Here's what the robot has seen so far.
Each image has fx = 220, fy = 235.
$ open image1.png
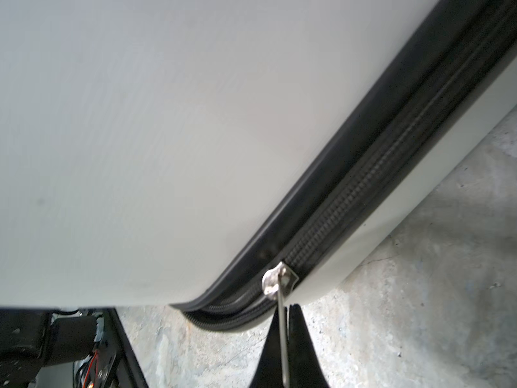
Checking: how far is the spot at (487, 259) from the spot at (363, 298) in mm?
79 mm

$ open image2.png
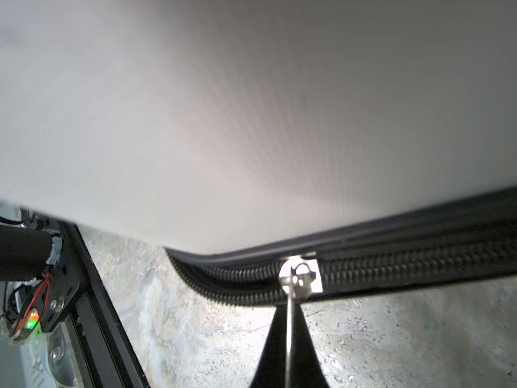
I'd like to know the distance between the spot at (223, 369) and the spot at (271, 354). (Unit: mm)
152 mm

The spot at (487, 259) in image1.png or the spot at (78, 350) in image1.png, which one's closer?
The spot at (487, 259) in image1.png

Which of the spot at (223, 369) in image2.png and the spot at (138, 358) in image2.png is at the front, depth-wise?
The spot at (223, 369) in image2.png

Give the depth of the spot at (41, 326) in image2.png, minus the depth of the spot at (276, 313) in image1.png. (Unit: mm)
218 mm

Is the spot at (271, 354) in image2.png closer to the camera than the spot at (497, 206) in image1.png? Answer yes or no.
Yes

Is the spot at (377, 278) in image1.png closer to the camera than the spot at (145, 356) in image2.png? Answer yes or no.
Yes

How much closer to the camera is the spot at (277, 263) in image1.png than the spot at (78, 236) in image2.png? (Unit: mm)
248 mm

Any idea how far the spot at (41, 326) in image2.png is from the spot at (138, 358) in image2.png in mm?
161 mm

